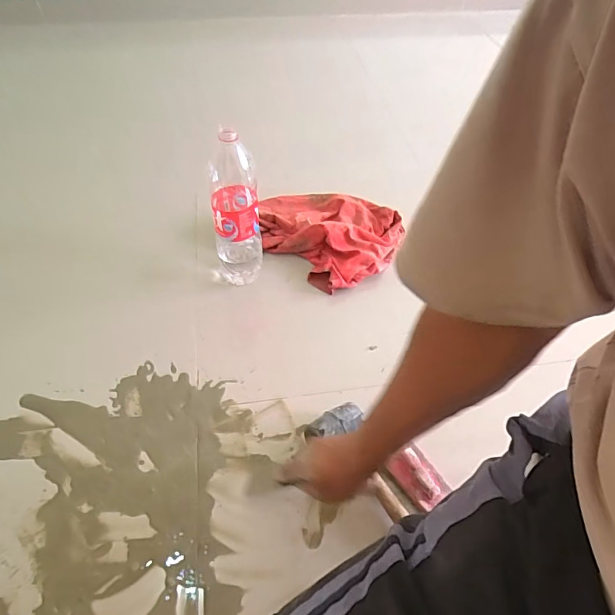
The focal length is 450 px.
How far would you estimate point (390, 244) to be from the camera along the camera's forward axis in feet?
3.19

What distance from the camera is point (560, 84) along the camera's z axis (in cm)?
17.8

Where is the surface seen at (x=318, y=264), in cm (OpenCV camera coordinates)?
(2.2, -8.8, 93.1)

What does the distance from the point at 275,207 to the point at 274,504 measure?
0.64m

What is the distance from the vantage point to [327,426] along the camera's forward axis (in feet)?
2.17

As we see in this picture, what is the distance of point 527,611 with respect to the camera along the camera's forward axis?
0.30m

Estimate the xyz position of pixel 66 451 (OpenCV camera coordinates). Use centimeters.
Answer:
(-36.5, 21.9, 68.5)

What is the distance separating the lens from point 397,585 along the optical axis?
32.7 cm

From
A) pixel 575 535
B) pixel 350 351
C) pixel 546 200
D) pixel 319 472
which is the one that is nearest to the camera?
pixel 546 200

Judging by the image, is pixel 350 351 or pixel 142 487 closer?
pixel 142 487

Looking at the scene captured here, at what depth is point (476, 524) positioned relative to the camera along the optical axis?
1.085 ft

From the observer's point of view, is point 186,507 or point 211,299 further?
point 211,299

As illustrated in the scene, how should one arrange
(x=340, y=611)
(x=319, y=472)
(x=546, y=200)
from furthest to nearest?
(x=319, y=472), (x=340, y=611), (x=546, y=200)

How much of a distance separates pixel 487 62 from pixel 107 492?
8.461 feet

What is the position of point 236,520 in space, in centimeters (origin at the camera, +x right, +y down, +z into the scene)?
(-9.8, 29.7, 63.1)

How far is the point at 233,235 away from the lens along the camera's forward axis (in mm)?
822

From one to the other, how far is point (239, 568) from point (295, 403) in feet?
0.83

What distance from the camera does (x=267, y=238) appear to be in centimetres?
97.5

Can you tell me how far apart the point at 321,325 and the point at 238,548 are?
40.8 cm

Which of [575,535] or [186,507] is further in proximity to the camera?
[186,507]

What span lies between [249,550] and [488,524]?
1.280 ft

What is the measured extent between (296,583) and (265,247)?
0.63 meters

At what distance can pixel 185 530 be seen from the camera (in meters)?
0.62
